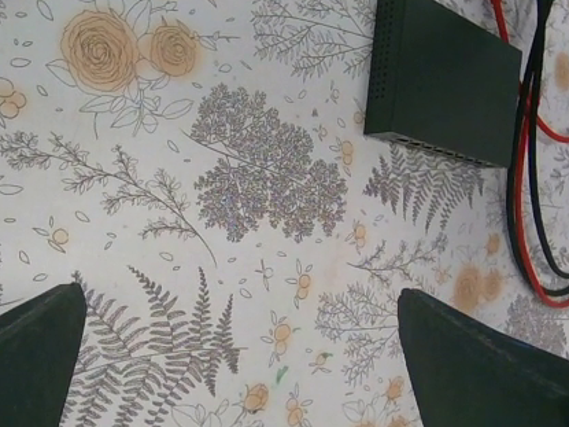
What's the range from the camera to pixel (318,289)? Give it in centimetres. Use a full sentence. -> In this image, the depth of pixel (318,289) is roughly 36.5 centimetres.
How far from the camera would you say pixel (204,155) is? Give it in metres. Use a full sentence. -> The camera sees pixel (204,155) at a depth of 0.302 metres.
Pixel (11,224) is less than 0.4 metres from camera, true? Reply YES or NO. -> YES
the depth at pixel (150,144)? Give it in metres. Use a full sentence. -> Pixel (150,144) has a depth from the camera of 0.281 metres.
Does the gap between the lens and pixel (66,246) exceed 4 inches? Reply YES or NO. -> YES
